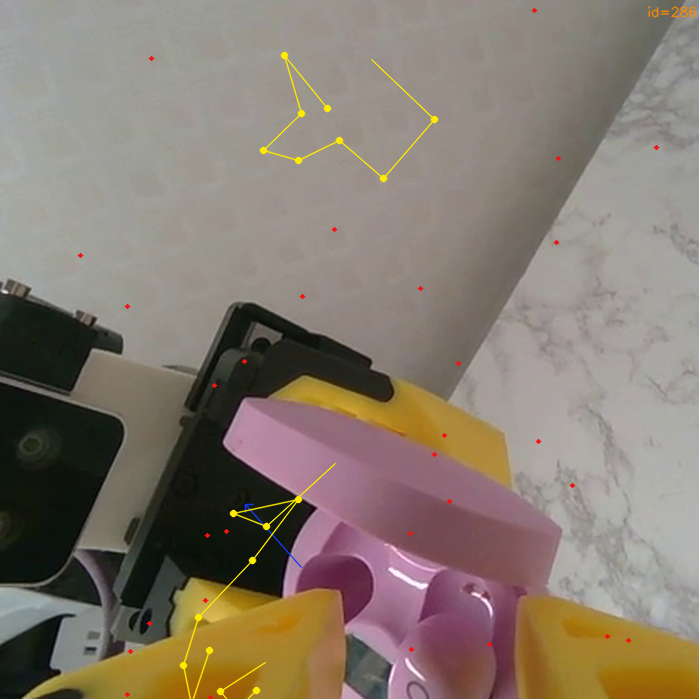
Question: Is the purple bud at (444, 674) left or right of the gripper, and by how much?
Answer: Roughly 0.2 centimeters to the right for the purple bud at (444, 674).

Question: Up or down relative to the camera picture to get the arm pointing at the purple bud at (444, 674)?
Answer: Direction: down.

